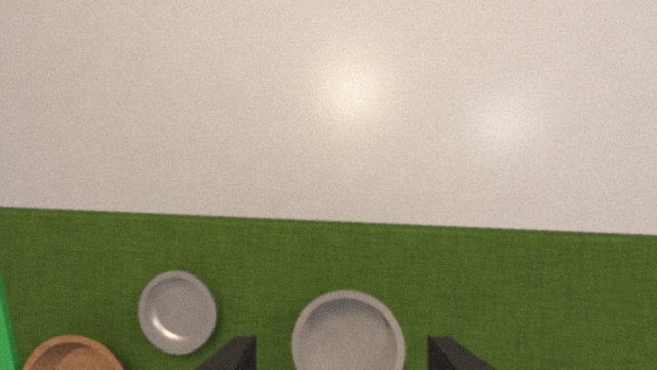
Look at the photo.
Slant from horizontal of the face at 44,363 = 52°
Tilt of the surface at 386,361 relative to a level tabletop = 73°
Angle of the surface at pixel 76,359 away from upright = 90°
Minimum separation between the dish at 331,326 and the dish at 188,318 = 5.5cm
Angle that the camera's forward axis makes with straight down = 6°
